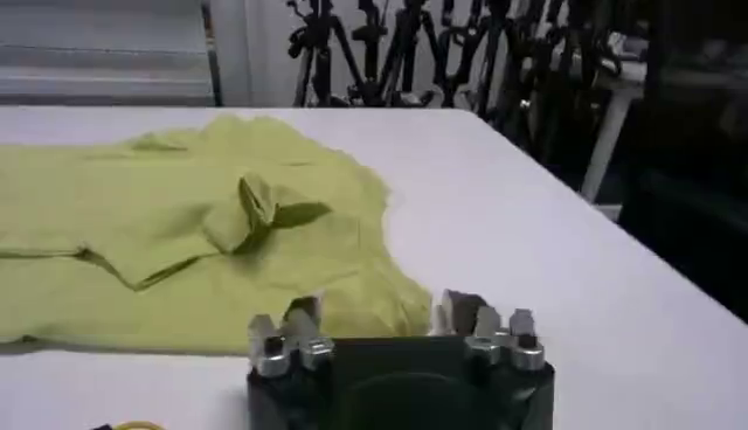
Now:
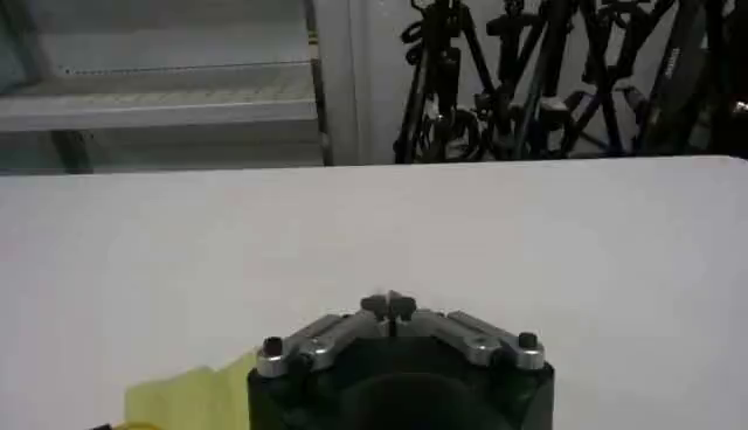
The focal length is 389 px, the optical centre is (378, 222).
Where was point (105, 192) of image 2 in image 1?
[40, 115]
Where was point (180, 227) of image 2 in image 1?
[109, 131]
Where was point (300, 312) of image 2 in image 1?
[193, 159]
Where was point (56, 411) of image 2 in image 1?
[53, 188]
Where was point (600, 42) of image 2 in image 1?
[440, 55]
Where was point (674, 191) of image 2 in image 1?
[423, 122]
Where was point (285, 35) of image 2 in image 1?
[184, 28]
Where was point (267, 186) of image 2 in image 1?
[171, 115]
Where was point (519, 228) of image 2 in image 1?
[328, 133]
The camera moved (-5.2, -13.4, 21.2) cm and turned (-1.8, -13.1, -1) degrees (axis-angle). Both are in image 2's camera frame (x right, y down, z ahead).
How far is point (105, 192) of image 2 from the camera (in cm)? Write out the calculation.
Same point in image 1: (40, 115)
Lens distortion: small
Corrected for the turn = (40, 115) rotated by (1.8, 13.1, 1) degrees = (172, 114)
Parallax in y = 114 - 192 = -78 px
Pixels from centre = 114 - 222 = -108 px
Depth = (focal length × move down - pixels from centre × move ahead) / parallax = (389 × (-13.4) - (-108) × 21.2) / (-78) = (-5212.6 - (-2289.6)) / (-78) = -2923 / (-78) = 37.5 cm
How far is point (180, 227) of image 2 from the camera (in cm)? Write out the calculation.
Same point in image 1: (109, 131)
Lens distortion: small
Corrected for the turn = (109, 131) rotated by (1.8, 13.1, 1) degrees = (224, 126)
Parallax in y = 126 - 227 = -101 px
Pixels from centre = 126 - 222 = -96 px
Depth = (focal length × move down - pixels from centre × move ahead) / parallax = (389 × (-13.4) - (-96) × 21.2) / (-101) = (-5212.6 - (-2035.2)) / (-101) = -3177.4 / (-101) = 31.5 cm
